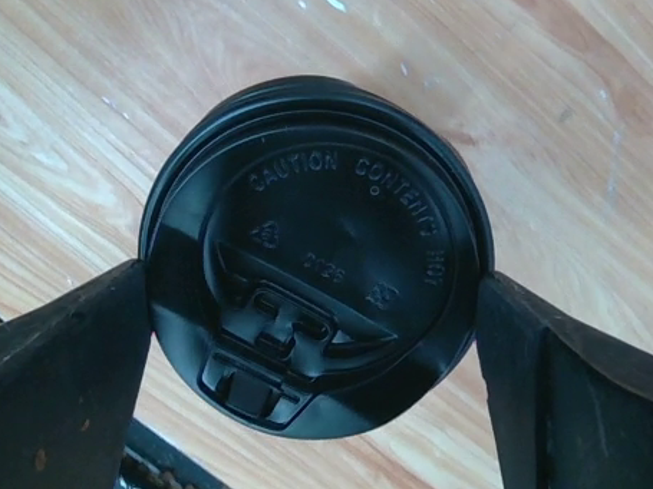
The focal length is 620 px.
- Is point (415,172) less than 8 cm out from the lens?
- no
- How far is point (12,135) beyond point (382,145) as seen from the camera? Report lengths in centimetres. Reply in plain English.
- It's 13.4 cm farther away.
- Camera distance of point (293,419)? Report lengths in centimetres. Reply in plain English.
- 15.2 cm.
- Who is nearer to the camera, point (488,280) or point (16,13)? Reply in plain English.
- It's point (488,280).
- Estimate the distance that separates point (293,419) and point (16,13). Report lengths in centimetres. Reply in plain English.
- About 20.6 cm.
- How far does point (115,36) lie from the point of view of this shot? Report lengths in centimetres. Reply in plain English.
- Its depth is about 25.0 cm.
